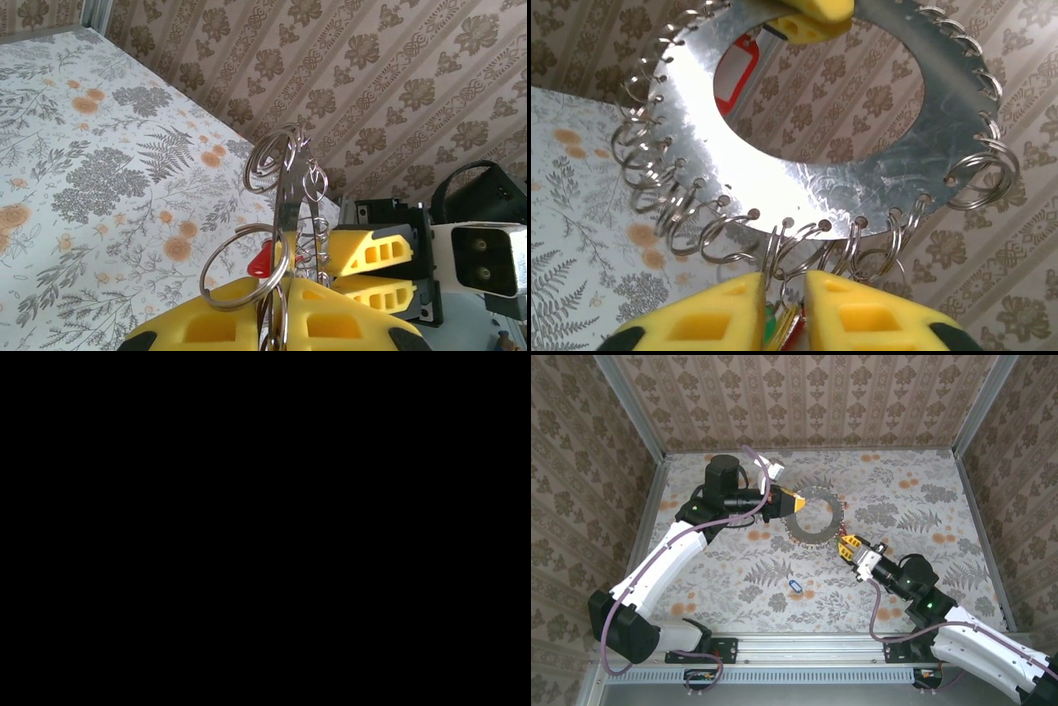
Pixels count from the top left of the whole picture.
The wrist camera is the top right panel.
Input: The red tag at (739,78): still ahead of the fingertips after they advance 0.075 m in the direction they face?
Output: Yes.
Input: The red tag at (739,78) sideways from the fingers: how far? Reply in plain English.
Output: I need to move sideways to line up with the red tag at (739,78), and the move is 22 mm left.
